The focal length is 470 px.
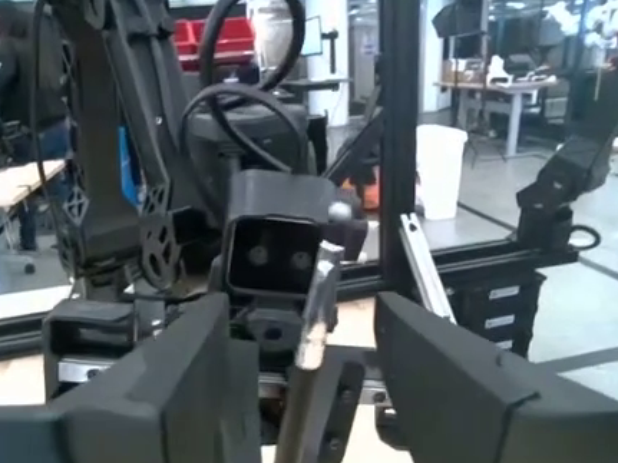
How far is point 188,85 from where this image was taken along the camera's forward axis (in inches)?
12.26

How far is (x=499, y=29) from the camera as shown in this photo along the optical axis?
409.9 cm

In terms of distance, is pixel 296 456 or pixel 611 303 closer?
pixel 296 456

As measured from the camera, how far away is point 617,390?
1.64 metres

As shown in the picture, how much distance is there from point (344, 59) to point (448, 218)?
1526 millimetres

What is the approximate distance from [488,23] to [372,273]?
13.669 ft

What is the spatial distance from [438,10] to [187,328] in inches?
182.39

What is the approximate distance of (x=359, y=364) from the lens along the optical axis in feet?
0.67

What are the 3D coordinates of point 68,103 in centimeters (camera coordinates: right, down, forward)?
(-22.3, -11.8, 40.9)

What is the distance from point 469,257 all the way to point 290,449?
22.16 inches

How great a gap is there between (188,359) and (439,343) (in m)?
0.04

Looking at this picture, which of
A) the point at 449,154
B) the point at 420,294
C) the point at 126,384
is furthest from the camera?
the point at 449,154

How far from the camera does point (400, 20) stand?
1.715 feet

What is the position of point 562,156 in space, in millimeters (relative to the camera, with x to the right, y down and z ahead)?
(333, -98, 647)

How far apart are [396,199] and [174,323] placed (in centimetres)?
51.2

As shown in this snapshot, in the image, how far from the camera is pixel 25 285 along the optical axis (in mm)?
2172

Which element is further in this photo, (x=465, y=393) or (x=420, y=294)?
(x=420, y=294)

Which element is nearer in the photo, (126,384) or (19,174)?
(126,384)

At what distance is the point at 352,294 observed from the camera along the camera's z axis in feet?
1.98

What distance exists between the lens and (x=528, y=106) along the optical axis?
419.4 cm

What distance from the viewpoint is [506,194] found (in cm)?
339.1

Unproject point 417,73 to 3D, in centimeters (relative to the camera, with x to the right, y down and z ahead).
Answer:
(12.3, -18.0, 54.6)

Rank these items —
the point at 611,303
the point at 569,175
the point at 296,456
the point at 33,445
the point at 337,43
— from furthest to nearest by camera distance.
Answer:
1. the point at 337,43
2. the point at 611,303
3. the point at 569,175
4. the point at 296,456
5. the point at 33,445
